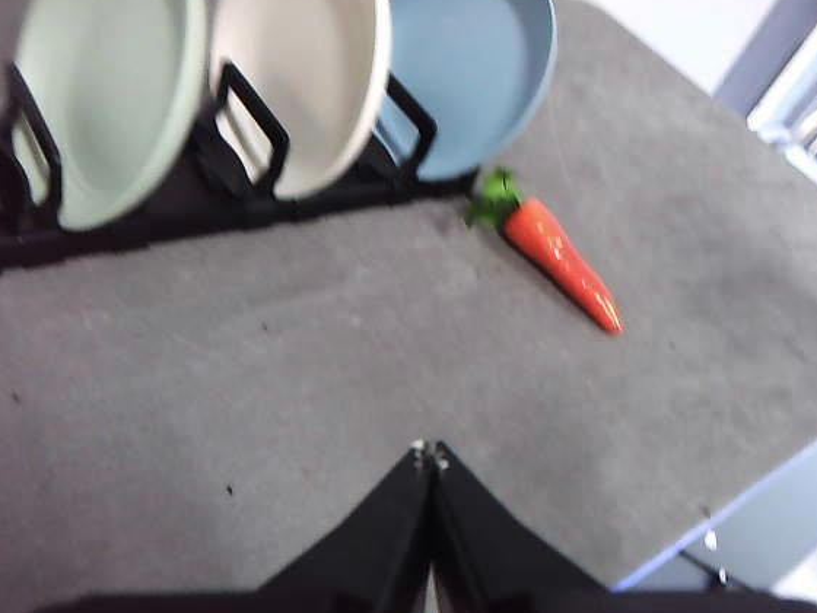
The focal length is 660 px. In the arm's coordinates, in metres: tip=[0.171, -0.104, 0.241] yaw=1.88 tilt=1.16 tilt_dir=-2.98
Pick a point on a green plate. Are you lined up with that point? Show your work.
Green plate: at (104, 91)
Going straight down, the gripper lands: below the image
Gap right in the image ~ -0.174 m
Gap up in the image ~ 0.347 m
Image right, in the arm's axes = (cos(yaw), sin(yaw)) = (cos(1.88), sin(1.88)) = (-0.304, 0.953)
Image up, in the arm's axes = (-sin(yaw), cos(yaw)) = (-0.953, -0.304)
Move = gap right * image right + gap up * image up = -0.174 * (-0.304, 0.953) + 0.347 * (-0.953, -0.304) = (-0.278, -0.271) m
Target = tip + move = (0.171, -0.104) + (-0.278, -0.271) = (-0.107, -0.375) m
Distance to move = sqrt((-0.278)**2 + (-0.271)**2) = 0.388 m
Lined up (within 0.02 m)? 0.388 >= 0.02, so no
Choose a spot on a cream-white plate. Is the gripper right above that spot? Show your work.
Cream-white plate: at (305, 76)
Going straight down, the gripper lands: below the image
Gap right in the image ~ -0.054 m
Gap up in the image ~ 0.413 m
Image right, in the arm's axes = (cos(yaw), sin(yaw)) = (cos(1.88), sin(1.88)) = (-0.304, 0.953)
Image up, in the arm's axes = (-sin(yaw), cos(yaw)) = (-0.953, -0.304)
Move = gap right * image right + gap up * image up = -0.054 * (-0.304, 0.953) + 0.413 * (-0.953, -0.304) = (-0.377, -0.177) m
Target = tip + move = (0.171, -0.104) + (-0.377, -0.177) = (-0.206, -0.281) m
Distance to move = sqrt((-0.377)**2 + (-0.177)**2) = 0.416 m
Lined up (within 0.02 m)? 0.416 >= 0.02, so no
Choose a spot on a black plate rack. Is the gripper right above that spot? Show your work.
Black plate rack: at (172, 212)
Going straight down, the gripper lands: below the image
Gap right in the image ~ -0.121 m
Gap up in the image ~ 0.313 m
Image right, in the arm's axes = (cos(yaw), sin(yaw)) = (cos(1.88), sin(1.88)) = (-0.304, 0.953)
Image up, in the arm's axes = (-sin(yaw), cos(yaw)) = (-0.953, -0.304)
Move = gap right * image right + gap up * image up = -0.121 * (-0.304, 0.953) + 0.313 * (-0.953, -0.304) = (-0.262, -0.210) m
Target = tip + move = (0.171, -0.104) + (-0.262, -0.210) = (-0.091, -0.314) m
Distance to move = sqrt((-0.262)**2 + (-0.210)**2) = 0.336 m
Lined up (within 0.02 m)? 0.336 >= 0.02, so no
